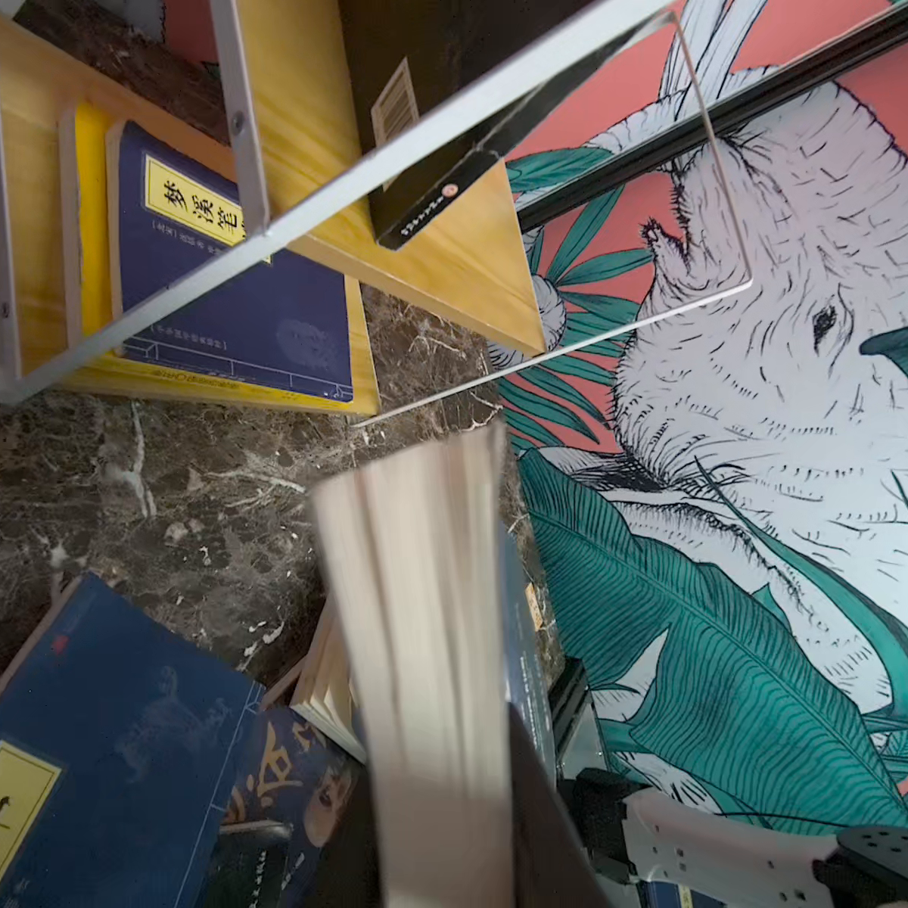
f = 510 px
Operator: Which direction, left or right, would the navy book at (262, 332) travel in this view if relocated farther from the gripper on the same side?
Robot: left
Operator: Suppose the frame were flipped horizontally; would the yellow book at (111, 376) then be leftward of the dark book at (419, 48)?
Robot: no
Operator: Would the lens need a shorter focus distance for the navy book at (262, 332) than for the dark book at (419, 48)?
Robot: no
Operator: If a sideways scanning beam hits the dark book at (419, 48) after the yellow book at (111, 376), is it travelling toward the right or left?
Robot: right
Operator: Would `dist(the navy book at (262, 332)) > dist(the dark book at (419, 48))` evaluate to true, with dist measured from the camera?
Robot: yes
